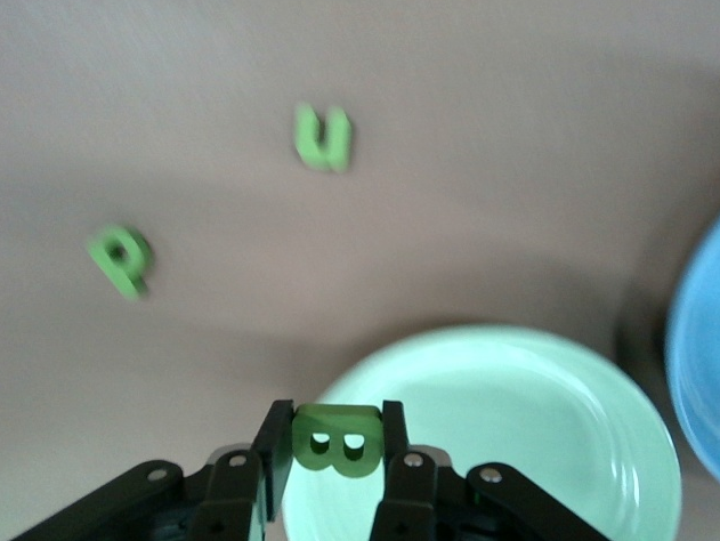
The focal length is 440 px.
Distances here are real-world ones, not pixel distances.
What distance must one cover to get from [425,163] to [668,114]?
11.3 cm

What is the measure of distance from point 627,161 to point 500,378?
12.2cm

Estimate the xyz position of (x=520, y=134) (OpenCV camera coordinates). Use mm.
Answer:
(75, -64, 206)

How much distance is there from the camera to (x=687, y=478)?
24.1cm

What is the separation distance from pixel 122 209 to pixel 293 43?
11.6 cm

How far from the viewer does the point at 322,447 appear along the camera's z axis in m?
0.153

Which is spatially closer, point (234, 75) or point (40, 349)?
point (234, 75)

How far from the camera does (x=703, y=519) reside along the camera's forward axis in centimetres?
24.6

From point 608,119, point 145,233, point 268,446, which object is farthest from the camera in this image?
point 145,233

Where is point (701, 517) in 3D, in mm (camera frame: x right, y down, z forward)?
(193, 140, 245)

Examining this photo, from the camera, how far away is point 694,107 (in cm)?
20.0

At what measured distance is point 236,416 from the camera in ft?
0.800

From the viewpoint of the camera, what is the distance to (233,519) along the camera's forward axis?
87mm

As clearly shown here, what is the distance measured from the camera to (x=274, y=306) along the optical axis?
229 mm

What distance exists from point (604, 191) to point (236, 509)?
0.674 ft

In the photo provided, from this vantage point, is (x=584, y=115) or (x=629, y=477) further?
(x=629, y=477)

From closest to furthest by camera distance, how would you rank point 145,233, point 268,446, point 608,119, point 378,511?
point 378,511 → point 268,446 → point 608,119 → point 145,233

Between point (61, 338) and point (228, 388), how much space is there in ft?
0.310

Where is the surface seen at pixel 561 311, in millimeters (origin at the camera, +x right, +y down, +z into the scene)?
(103, 21, 223)

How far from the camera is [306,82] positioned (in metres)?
0.205

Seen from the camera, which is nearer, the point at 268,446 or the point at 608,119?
the point at 268,446

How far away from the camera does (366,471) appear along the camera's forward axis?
0.151 metres

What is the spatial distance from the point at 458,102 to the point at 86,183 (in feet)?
0.607
